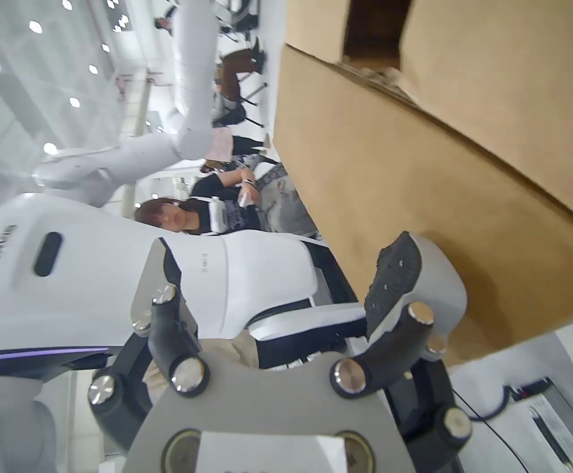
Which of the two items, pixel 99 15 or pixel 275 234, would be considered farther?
pixel 99 15

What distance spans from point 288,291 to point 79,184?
487 mm

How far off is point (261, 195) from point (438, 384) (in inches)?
40.92

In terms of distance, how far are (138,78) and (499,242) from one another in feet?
23.658

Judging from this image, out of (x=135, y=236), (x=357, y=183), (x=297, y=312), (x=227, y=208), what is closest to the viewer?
(x=357, y=183)

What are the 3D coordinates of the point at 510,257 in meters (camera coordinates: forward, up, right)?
(0.069, -0.010, 0.081)

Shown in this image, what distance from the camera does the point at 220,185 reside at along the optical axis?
113.1cm

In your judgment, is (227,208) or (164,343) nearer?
(164,343)

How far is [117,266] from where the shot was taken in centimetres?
32.2

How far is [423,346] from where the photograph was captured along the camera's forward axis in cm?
6.4

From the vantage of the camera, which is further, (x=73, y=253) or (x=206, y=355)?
(x=73, y=253)

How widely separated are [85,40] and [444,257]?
7.141 meters

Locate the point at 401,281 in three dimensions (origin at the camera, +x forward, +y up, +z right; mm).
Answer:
(79, -20, 46)

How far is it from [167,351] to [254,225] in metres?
1.036

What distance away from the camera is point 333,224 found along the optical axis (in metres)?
0.177

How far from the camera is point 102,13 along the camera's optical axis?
4.147 meters

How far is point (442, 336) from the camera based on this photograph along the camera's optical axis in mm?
72

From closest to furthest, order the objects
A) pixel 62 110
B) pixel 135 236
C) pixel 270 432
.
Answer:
pixel 270 432 < pixel 135 236 < pixel 62 110

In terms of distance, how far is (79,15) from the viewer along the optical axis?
378.7 centimetres

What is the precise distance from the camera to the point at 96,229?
0.339m

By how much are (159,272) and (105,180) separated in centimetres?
52.4

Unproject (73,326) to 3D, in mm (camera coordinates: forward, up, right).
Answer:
(272, -132, -283)

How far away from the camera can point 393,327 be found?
7.0 centimetres
